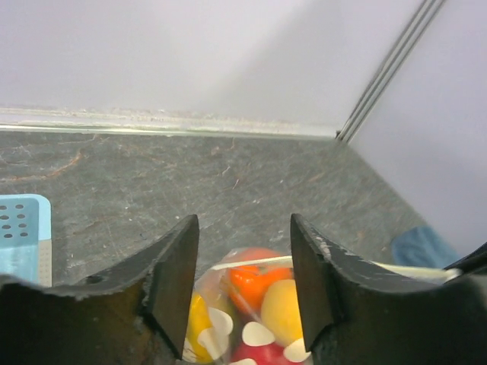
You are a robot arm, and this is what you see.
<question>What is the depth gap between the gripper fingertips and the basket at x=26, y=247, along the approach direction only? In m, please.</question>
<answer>0.090 metres</answer>
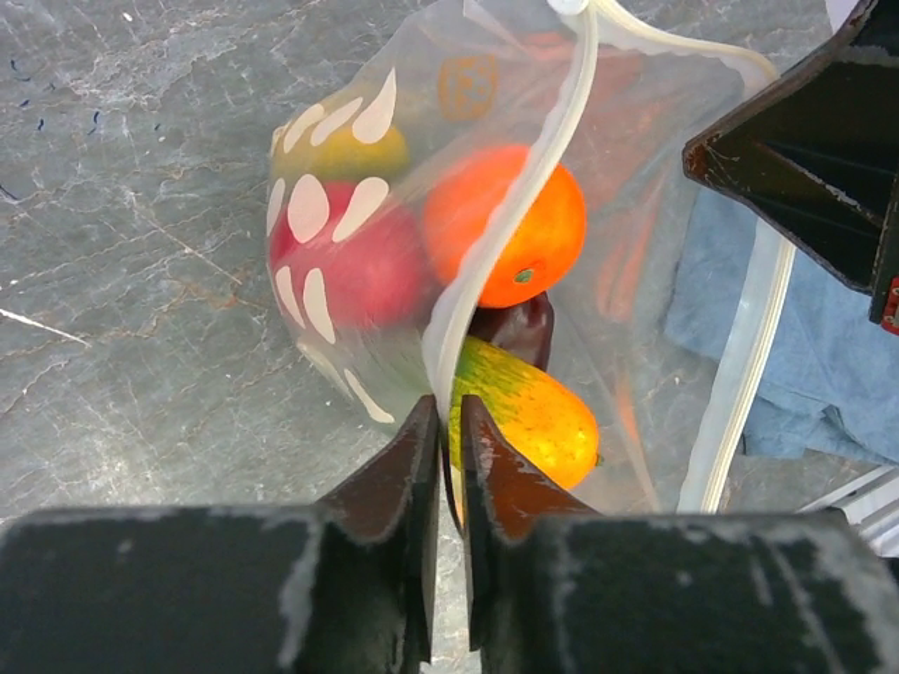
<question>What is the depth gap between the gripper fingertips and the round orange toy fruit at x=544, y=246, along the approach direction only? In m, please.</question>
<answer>0.098 metres</answer>
